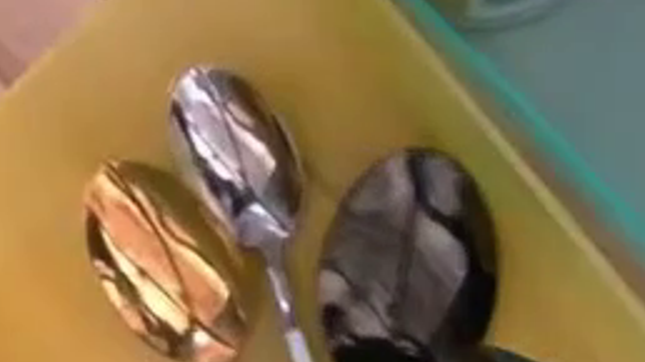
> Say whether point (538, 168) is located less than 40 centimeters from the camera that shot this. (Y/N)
Y
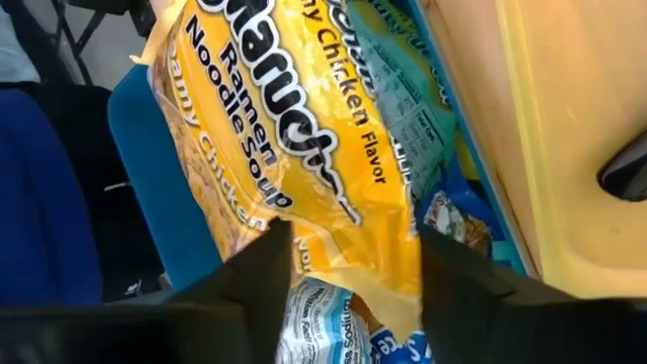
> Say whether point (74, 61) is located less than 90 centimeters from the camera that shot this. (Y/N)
N
